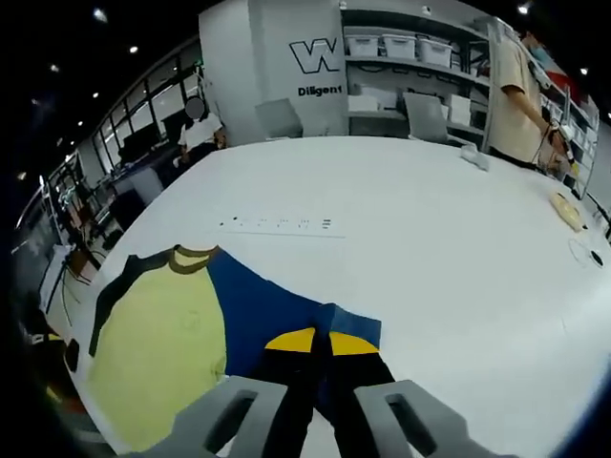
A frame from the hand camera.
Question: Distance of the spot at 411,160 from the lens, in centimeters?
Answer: It's 56.4 cm away.

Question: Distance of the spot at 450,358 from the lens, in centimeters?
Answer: About 17.3 cm from the camera.

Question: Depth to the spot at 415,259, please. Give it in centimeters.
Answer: I'd say 29.1 cm.

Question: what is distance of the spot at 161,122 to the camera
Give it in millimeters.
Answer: The spot at 161,122 sits about 2429 mm away.

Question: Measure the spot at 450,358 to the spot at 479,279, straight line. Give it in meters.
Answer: The distance is about 0.145 m.

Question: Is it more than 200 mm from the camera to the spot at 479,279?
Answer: Yes.

